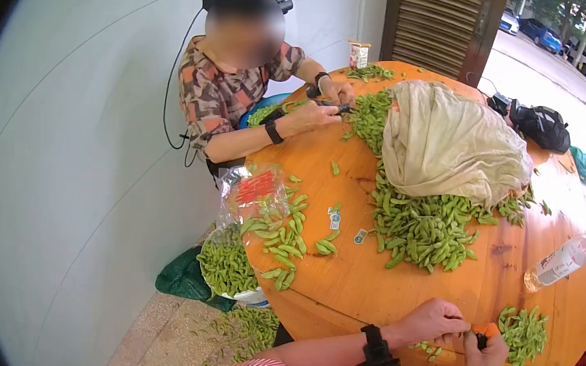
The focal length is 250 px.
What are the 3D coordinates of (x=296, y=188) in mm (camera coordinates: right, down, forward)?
(7, 11, 544)

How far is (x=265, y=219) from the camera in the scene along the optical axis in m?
0.498

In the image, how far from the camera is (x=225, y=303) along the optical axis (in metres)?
1.017

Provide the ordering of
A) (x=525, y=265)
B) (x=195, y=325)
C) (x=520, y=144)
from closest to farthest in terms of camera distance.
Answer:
(x=525, y=265)
(x=520, y=144)
(x=195, y=325)

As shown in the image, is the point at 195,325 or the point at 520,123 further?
the point at 195,325

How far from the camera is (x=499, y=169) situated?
1.358 feet

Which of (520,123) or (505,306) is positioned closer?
(505,306)

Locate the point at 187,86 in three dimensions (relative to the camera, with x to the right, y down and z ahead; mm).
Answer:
(-312, -271, 626)

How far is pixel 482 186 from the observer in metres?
0.398

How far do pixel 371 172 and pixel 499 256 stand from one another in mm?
363

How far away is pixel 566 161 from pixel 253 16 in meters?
1.217

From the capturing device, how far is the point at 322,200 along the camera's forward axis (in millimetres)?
518

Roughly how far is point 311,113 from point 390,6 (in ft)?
6.161

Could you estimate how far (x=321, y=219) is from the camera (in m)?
0.489

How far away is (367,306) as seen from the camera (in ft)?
1.239

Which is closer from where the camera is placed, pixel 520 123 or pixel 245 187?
pixel 245 187

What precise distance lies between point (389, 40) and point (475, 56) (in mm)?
812

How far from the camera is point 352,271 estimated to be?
420 millimetres

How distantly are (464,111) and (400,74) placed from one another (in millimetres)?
482

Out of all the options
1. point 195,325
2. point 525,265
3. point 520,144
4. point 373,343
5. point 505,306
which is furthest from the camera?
point 195,325

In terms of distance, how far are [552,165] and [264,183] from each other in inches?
37.71

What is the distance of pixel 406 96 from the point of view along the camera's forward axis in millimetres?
531

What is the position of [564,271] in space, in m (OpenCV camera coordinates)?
(0.482, 0.164, 0.215)
